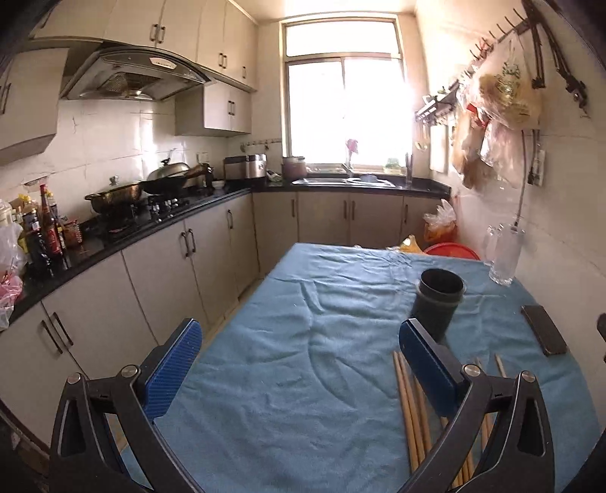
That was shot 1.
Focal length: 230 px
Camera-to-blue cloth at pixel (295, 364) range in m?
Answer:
Roughly 0.309 metres from the viewpoint.
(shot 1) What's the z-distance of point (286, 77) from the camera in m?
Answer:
Roughly 1.827 metres.
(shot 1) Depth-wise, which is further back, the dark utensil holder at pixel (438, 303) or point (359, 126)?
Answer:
Probably point (359, 126).
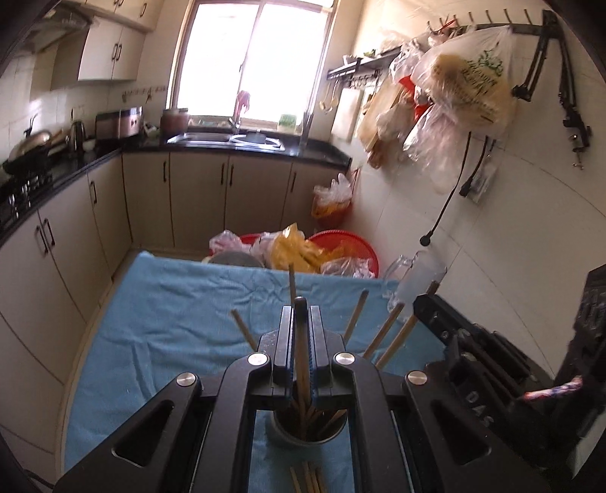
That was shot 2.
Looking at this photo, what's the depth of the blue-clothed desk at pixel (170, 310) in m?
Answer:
Roughly 0.374 metres from the viewpoint.
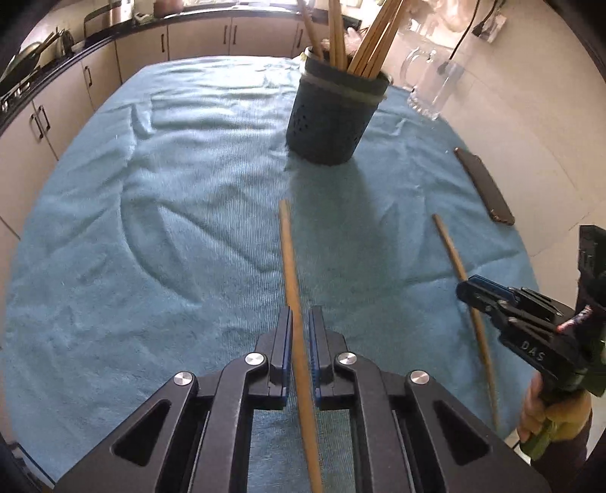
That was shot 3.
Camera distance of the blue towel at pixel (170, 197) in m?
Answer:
The depth is 0.169 metres.
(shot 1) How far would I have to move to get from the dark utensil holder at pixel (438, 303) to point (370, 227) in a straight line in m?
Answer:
They're about 1.342 metres apart.
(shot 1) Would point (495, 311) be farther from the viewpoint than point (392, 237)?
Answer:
No.
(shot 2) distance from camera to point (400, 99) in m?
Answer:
It's 0.671 metres away.
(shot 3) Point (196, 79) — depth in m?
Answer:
It's roughly 0.280 metres from the lens.
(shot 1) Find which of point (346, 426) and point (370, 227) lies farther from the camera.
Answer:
That's point (370, 227).
